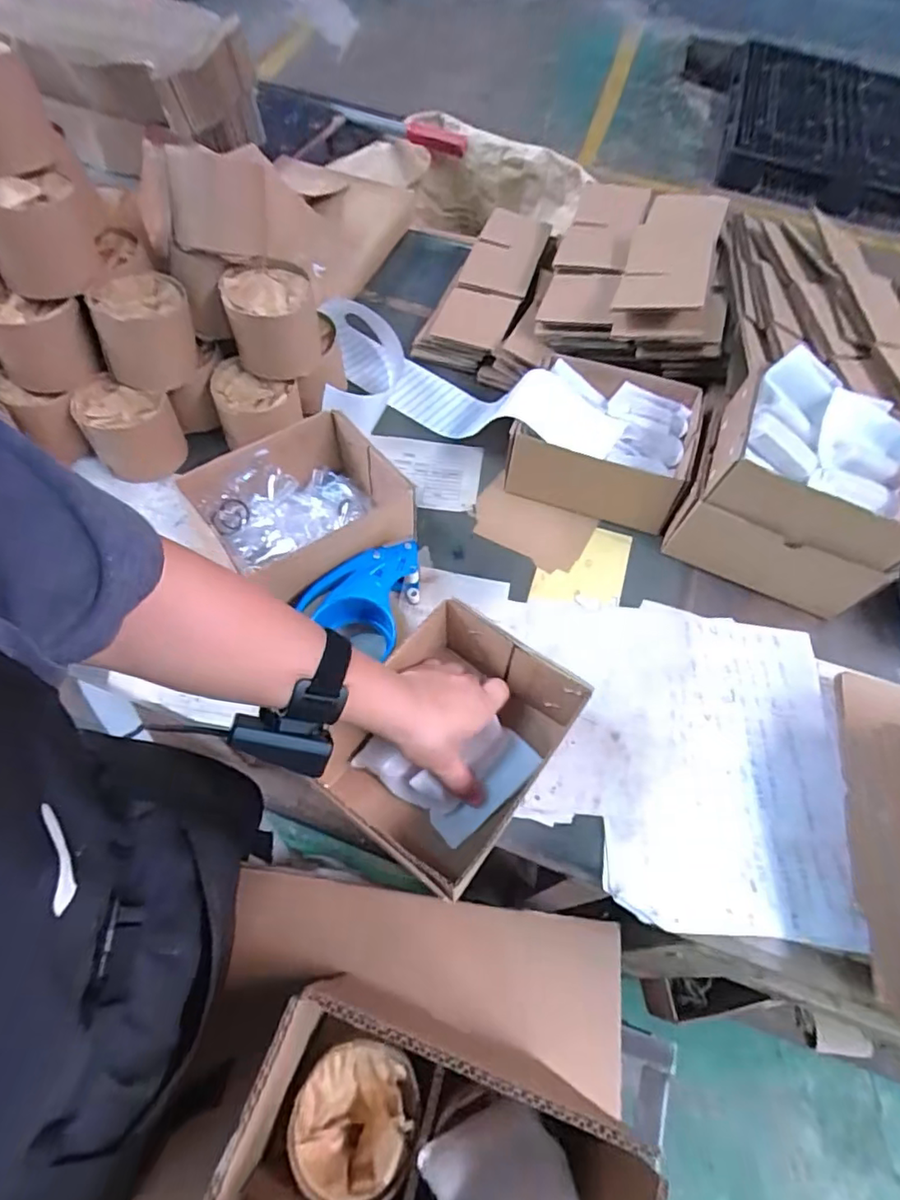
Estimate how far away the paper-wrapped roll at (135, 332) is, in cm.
63.4
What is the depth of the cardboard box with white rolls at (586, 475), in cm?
68.4
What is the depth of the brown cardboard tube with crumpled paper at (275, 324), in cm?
65.2
